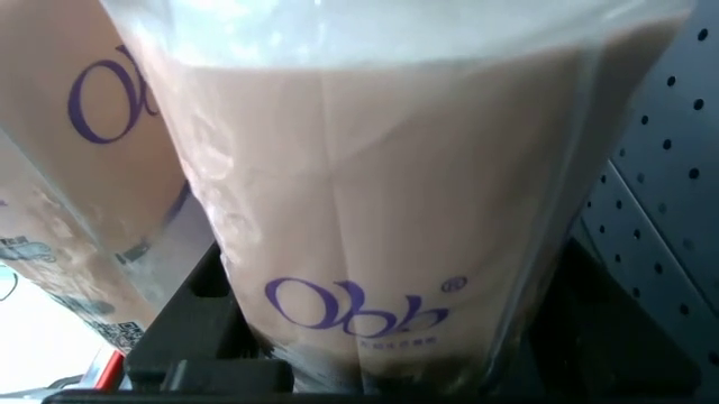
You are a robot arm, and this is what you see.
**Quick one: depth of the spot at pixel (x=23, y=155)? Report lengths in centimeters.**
That's 9.0 centimeters.

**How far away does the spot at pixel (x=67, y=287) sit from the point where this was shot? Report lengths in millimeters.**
That's 122 millimeters.

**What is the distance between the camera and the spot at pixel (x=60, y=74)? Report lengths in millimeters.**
Maybe 87 millimeters.

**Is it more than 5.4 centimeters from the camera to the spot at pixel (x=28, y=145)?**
yes

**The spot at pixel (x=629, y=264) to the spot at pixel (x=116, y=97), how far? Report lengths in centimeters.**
Around 27.1 centimeters.

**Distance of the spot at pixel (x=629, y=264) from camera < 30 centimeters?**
yes

